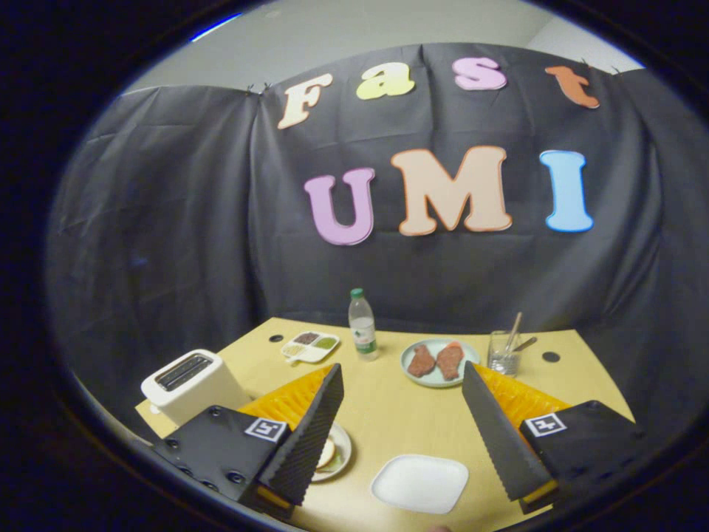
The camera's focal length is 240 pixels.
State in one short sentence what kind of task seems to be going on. A gripper seems to be set up for a food preparation task, such as making breakfast or a sandwich.
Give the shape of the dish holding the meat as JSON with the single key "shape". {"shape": "round"}
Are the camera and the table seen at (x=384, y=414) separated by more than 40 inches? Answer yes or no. No.
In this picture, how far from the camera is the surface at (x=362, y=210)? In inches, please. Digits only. 33.4
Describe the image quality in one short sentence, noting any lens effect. The image is slightly soft, with strong fisheye distortion and black corners around the view.
